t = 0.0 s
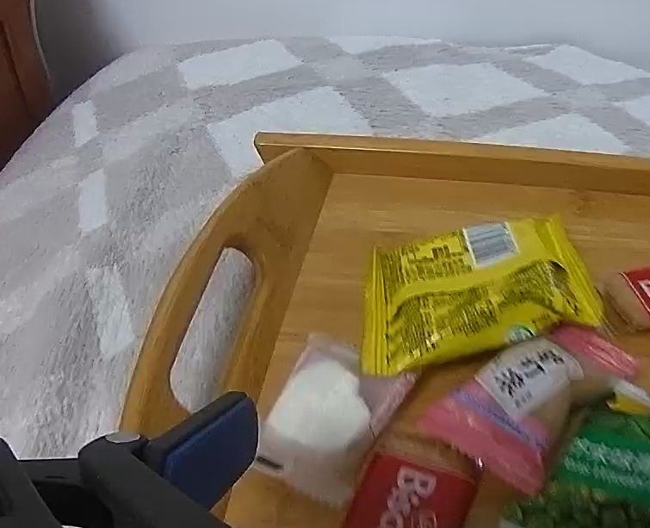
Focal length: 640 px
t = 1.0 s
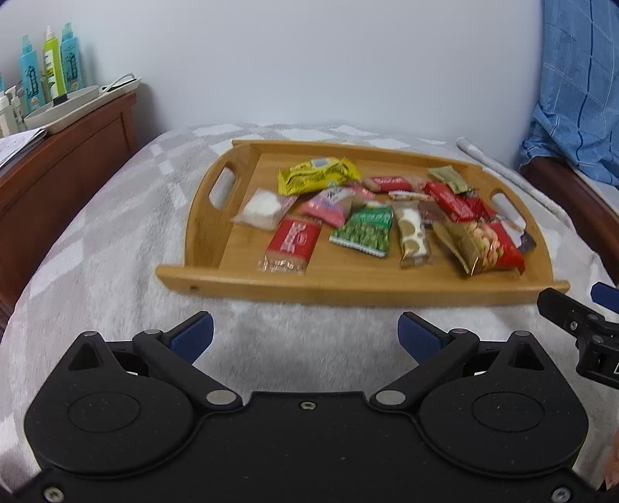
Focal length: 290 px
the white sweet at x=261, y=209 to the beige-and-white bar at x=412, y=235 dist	136 mm
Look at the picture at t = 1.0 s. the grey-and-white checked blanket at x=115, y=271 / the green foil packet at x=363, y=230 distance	236 mm
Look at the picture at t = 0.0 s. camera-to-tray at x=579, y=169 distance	296 mm
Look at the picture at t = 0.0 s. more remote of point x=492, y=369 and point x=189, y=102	point x=189, y=102
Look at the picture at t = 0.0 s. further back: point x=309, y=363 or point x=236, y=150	point x=236, y=150
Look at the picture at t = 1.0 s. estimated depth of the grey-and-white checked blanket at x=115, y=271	235 mm
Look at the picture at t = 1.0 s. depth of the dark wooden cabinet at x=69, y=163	329 mm
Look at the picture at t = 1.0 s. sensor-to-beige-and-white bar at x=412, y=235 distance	241 mm
